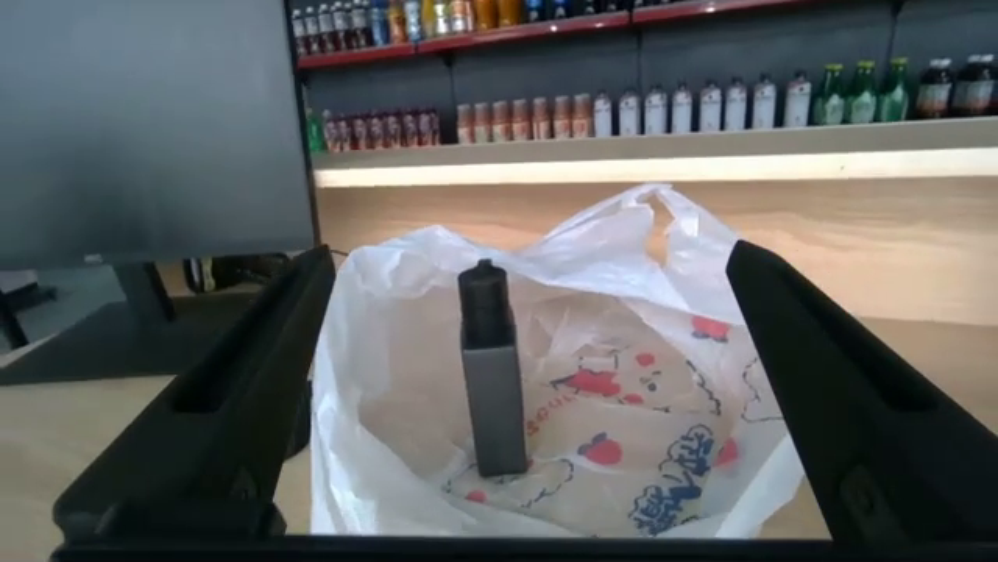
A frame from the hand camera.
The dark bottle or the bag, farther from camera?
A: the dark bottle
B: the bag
B
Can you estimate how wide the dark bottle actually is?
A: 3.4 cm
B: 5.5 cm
A
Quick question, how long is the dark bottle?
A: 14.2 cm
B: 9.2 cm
A
